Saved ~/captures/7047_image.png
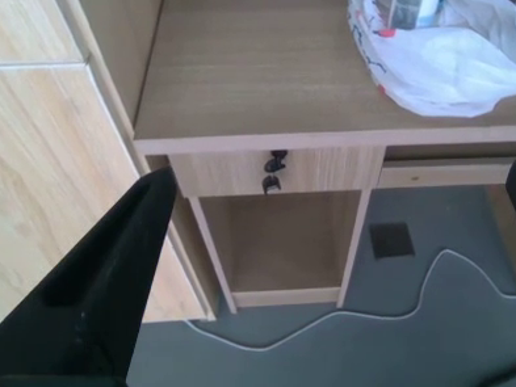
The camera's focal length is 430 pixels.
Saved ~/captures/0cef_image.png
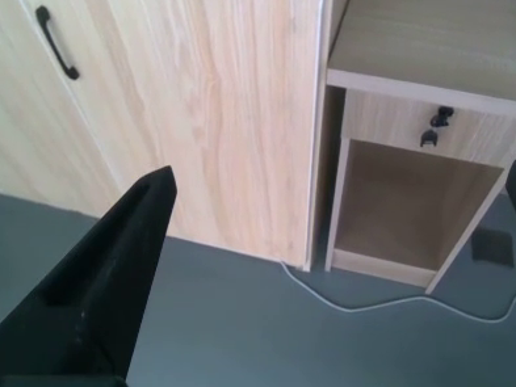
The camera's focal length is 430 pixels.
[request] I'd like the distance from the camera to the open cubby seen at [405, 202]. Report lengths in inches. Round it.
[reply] 42
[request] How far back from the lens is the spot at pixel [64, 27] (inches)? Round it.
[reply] 26
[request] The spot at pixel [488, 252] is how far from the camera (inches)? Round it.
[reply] 43
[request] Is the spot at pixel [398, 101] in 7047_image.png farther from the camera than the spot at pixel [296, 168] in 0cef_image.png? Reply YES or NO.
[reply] NO
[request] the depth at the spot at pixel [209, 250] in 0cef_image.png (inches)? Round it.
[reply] 46
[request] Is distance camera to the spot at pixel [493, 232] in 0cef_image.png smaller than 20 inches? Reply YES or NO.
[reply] NO
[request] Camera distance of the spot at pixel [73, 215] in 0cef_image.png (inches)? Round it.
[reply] 50
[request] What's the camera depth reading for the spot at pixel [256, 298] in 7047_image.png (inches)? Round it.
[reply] 40
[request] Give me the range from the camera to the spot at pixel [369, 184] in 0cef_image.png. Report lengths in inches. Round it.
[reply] 44
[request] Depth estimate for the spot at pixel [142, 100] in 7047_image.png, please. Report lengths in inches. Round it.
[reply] 22
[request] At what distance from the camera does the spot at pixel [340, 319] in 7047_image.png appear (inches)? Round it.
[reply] 41
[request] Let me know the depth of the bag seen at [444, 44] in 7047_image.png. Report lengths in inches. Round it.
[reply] 18
